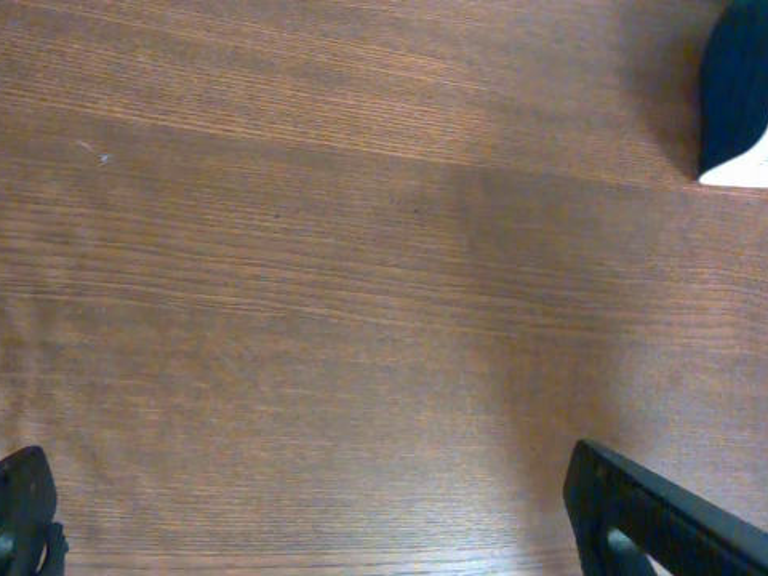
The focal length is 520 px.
1. pointing at the white barcode scanner: required horizontal and vertical move
0.259 m to the right and 0.053 m up.
2. Please estimate how far the white barcode scanner lies ahead of the gripper tips along its pointing axis.
0.251 m.
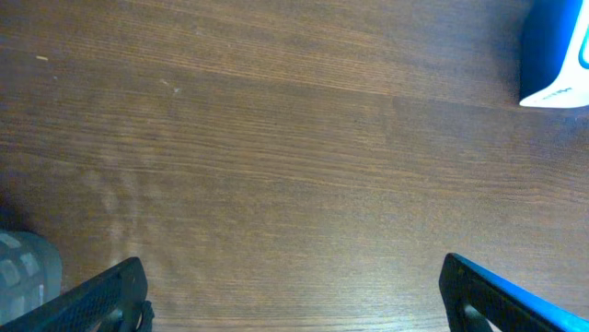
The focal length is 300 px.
3. pointing at the white barcode scanner: required horizontal and vertical move
0.263 m to the right and 0.054 m up.
4. Please estimate how far the white barcode scanner lies ahead of the gripper tips along its pointing axis.
0.254 m.
